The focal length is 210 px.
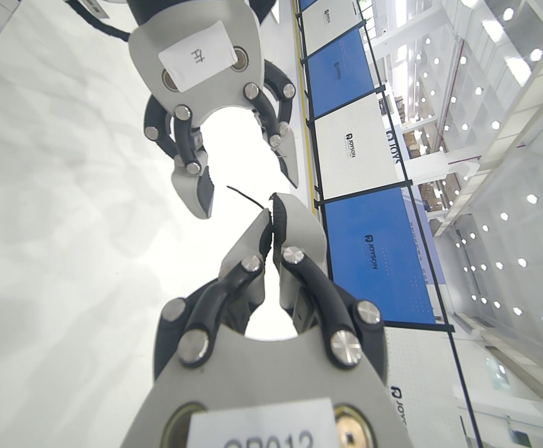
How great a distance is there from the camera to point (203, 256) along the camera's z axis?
333 millimetres

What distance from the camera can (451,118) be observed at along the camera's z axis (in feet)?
15.756

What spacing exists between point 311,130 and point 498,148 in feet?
13.646

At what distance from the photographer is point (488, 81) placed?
3655 millimetres

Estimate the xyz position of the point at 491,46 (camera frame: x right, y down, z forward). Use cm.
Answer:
(399.5, -322.4, 325.0)

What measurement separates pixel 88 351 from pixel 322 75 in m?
3.704

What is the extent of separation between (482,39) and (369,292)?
525.2 cm

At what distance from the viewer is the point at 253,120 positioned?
0.522 meters

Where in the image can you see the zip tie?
(247, 197)

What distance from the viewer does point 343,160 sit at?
8.172 feet

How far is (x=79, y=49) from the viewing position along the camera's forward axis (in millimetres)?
221

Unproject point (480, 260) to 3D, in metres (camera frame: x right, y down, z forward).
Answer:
(5.916, 0.992, 5.509)

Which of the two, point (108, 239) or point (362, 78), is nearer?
point (108, 239)

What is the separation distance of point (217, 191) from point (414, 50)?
763.0 centimetres

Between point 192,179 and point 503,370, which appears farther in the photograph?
point 503,370

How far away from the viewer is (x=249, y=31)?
102 mm

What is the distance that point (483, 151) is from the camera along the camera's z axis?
415.4 cm

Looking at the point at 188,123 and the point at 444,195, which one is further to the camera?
the point at 444,195
